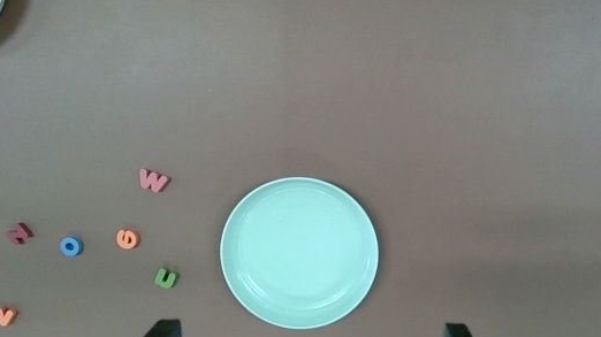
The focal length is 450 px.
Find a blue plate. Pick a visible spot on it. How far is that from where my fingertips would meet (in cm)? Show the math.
Where the fingertips would meet: pixel (316, 332), depth: about 16.4 cm
Blue plate: pixel (298, 243), depth: about 57.7 cm
Ahead = object depth - fingertip depth = 57.7 - 16.4 = 41.3 cm
Right of the fingertips: about -5.0 cm
Down from the fingertips: about 3.4 cm
Straight-line distance = sqrt(ahead^2 + right^2 + down^2) = sqrt(41.3^2 + (-5.0)^2 + 3.4^2) = 41.7 cm
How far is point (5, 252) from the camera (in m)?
0.593
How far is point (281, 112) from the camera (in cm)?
56.1
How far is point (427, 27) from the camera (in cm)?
54.4
